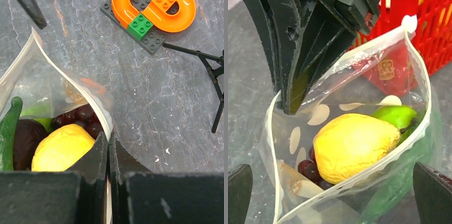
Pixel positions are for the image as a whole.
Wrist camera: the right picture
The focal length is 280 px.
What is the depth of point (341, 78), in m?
0.262
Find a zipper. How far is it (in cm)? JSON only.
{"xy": [380, 162], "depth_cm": 19.3}
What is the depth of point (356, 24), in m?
0.187
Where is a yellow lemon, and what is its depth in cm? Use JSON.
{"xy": [354, 145], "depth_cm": 25.3}
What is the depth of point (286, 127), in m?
0.247
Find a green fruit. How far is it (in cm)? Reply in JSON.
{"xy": [395, 116], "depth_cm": 30.4}
